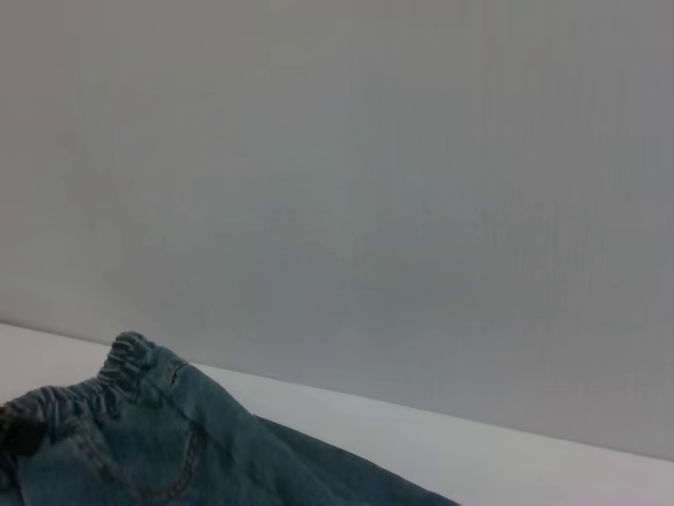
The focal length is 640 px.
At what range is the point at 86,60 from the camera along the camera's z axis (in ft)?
1.441

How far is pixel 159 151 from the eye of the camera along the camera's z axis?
0.447 metres

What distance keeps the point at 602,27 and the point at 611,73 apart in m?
0.022

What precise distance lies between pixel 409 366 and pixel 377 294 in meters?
0.058

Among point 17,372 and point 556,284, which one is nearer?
point 556,284

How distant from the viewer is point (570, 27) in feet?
1.047

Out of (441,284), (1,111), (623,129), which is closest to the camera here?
(623,129)

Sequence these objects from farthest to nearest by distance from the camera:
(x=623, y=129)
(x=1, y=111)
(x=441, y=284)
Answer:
(x=1, y=111)
(x=441, y=284)
(x=623, y=129)

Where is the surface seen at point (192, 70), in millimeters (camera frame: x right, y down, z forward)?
(-97, -118, 410)

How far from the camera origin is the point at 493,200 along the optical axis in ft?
1.212

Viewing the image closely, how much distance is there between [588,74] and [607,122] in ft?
0.088

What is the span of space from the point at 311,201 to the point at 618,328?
0.661 feet

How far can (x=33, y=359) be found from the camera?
1.827 feet

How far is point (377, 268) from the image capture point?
1.375 ft

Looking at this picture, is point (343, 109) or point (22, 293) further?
point (22, 293)

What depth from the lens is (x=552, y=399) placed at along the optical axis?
41.0 cm

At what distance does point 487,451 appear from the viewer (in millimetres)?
410

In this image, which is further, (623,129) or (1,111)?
(1,111)

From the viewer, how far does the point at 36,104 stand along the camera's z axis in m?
0.472

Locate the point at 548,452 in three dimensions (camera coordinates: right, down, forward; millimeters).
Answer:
(129, 125, 406)

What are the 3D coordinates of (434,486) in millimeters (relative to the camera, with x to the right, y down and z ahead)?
(54, 139, 385)

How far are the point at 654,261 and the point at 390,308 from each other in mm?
162

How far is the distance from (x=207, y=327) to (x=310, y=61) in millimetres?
232
